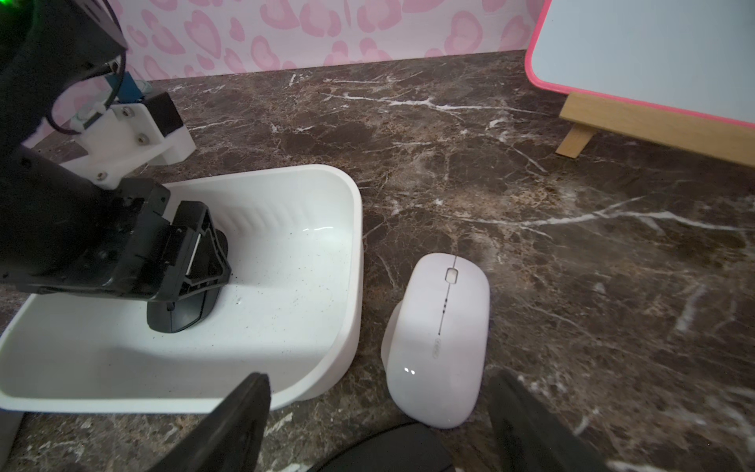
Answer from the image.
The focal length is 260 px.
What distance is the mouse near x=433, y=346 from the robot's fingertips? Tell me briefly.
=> About 3 in straight-line.
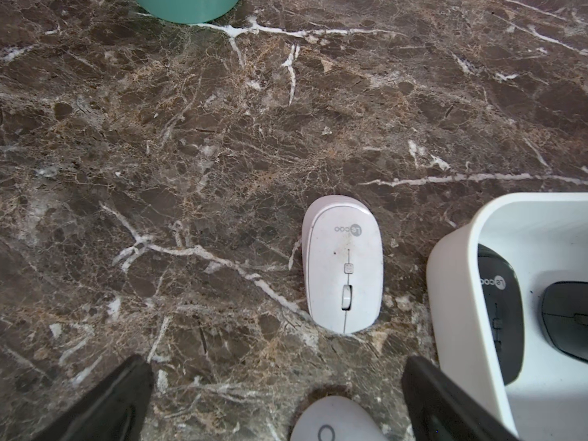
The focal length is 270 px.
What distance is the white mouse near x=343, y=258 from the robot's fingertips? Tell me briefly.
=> About 4 in straight-line.
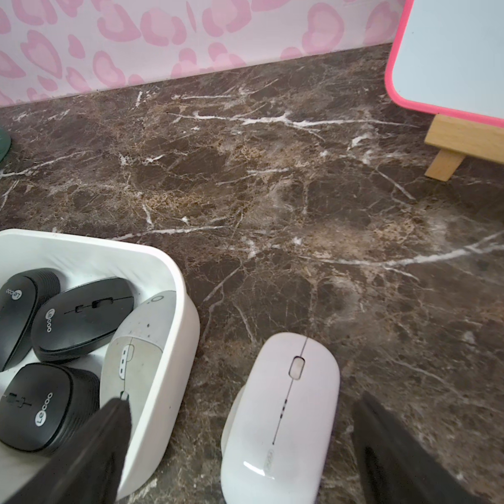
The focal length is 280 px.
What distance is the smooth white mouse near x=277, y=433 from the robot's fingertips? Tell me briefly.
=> About 4 in straight-line.
